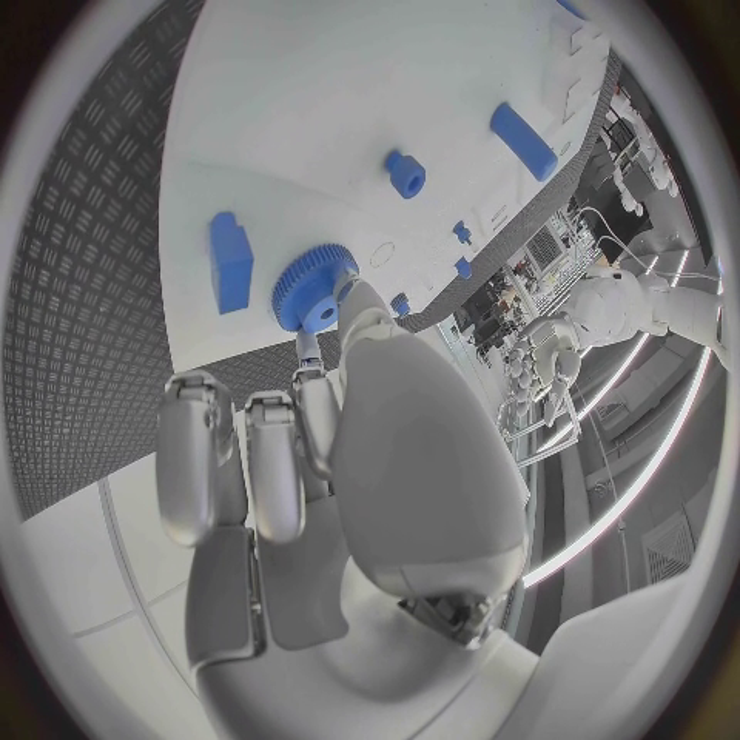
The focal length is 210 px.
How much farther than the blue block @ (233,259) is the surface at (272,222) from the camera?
The surface at (272,222) is farther by 20 mm.
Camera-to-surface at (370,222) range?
Approximately 115 mm.
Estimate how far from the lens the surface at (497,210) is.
Close to 189 mm.
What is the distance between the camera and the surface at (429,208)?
Roughly 132 mm from the viewpoint.
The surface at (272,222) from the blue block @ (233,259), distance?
The distance is about 30 mm.
